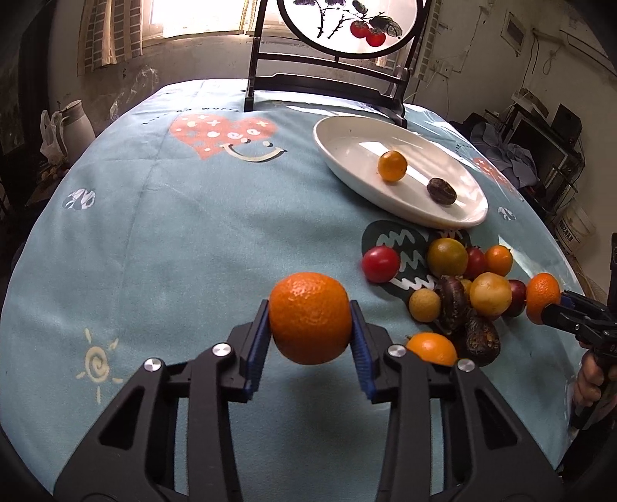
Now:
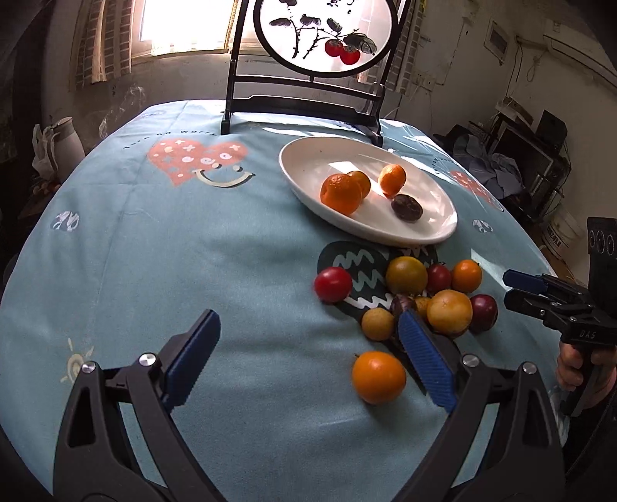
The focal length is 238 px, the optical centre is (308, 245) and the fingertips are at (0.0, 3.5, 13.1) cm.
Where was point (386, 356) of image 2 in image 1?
[438, 338]
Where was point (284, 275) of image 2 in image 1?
[328, 254]
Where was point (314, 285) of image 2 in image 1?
[361, 265]
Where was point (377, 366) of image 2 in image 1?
[430, 348]
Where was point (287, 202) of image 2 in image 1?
[324, 179]
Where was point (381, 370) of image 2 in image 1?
[437, 351]
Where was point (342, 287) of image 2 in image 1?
[391, 267]
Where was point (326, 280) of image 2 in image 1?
[375, 259]
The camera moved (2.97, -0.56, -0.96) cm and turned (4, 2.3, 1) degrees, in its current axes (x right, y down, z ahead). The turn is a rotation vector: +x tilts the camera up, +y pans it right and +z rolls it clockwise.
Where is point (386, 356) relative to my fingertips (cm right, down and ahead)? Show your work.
Match in image 1: (438, 338)
Lens distortion: too large to triangulate
Estimated depth ≈ 13.5 cm
Right of the camera ≈ 5.0 cm
Down from the camera ≈ 7.2 cm
Offset = (right, down, depth) - fingertips = (5.0, 7.2, 13.5) - (0.0, 3.5, 13.1) = (5.0, 3.7, 0.4) cm
Between the fingers? no
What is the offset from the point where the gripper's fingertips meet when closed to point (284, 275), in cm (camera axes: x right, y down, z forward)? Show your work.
Match in image 1: (328, 254)
Lens distortion: small
Corrected for the turn = (328, 254) rotated by (-4, -2.3, -1) degrees = (319, 270)
Shift in x = 319 - 284 = 35 px
Pixels from centre = 319 - 308 = 11 px
Depth = (focal length * move right - pixels from centre * move ahead) / shift = (238 * 2.97 - 11 * (-0.96)) / 35 = (706.86 - (-10.56)) / 35 = 717.42 / 35 = 20.5 cm
Right of the camera = (x - centre x) * depth / focal length = (284 - 308) * 20.5 / 238 = -2.1 cm
Down from the camera = (y - centre y) * depth / focal length = (275 - 245) * 20.5 / 238 = 2.6 cm
Offset = (right, down, depth) - fingertips = (-2.1, 2.6, 20.5) - (0.0, 3.5, 13.1) = (-2.1, -0.9, 7.4) cm
Between the fingers? no
